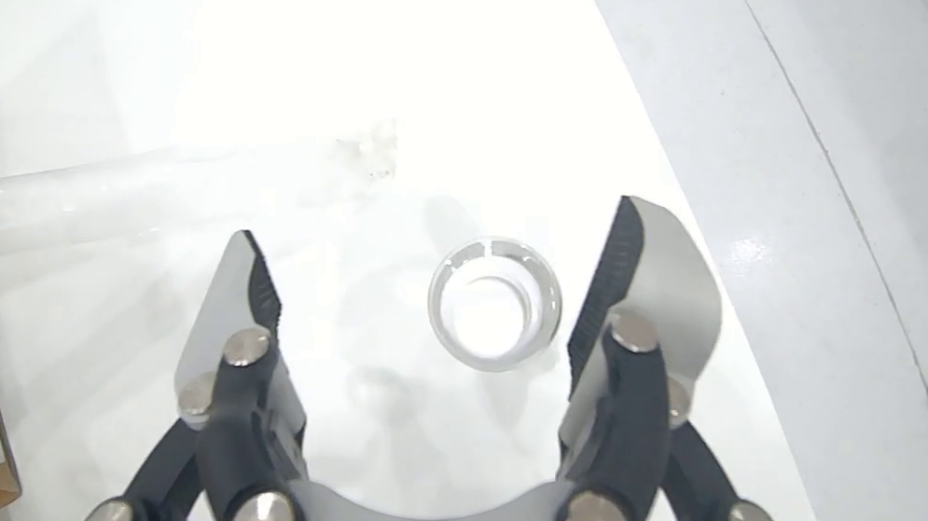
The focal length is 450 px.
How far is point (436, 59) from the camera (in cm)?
24.4
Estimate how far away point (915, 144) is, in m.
0.75
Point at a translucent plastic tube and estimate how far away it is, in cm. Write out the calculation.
Location: (164, 189)
Edges: (125, 159), (135, 236)
Apparent span = sqrt((135 - 125)^2 + (236 - 159)^2) = 78 px
Physical span ≈ 4.8 cm
Depth = focal length * physical span / apparent span = 450 * 4.8 / 78 = 27.7 cm
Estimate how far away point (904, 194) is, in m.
0.75
